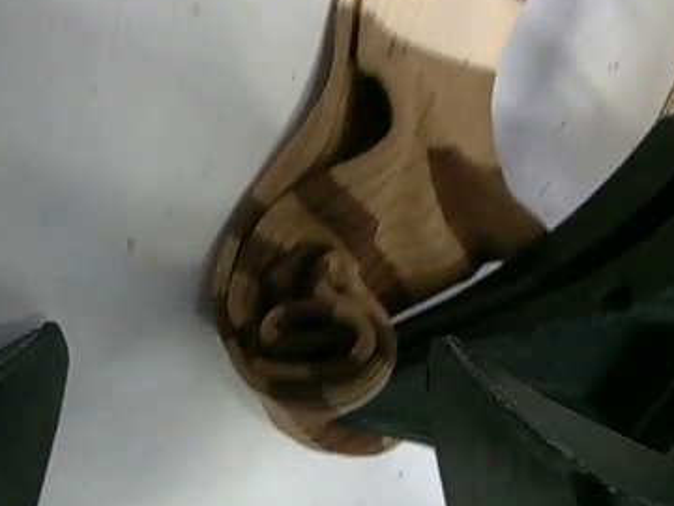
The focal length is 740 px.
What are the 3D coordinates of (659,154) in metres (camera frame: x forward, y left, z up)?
(0.200, -0.085, 0.026)

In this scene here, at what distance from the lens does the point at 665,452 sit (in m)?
0.196

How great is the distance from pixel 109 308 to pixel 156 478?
0.197 feet

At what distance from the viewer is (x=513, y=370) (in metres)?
0.199

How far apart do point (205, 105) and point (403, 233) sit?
74 mm

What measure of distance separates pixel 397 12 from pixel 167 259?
85 millimetres

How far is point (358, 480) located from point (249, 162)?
15.9 centimetres

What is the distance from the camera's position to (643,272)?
0.611ft

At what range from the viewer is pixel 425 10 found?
0.196 meters

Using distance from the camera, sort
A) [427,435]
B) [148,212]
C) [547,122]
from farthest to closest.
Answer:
[547,122] > [427,435] > [148,212]

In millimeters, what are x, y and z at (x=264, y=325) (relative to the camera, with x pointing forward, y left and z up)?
(175, 17, -17)

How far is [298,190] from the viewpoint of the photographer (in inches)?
7.19

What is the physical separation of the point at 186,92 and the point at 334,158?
0.048 metres

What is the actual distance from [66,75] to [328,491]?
0.630ft

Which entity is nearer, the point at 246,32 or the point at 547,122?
the point at 246,32

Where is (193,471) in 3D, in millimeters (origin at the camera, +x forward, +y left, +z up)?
(205, 41, -62)

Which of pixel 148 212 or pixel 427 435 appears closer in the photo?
pixel 148 212

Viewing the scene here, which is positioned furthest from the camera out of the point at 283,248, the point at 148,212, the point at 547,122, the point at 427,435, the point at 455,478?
the point at 547,122

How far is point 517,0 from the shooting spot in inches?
8.80

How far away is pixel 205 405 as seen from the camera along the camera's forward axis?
198 mm

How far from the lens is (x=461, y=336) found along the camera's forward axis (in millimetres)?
199

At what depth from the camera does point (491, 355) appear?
0.197m

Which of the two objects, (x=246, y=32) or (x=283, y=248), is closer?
(x=246, y=32)
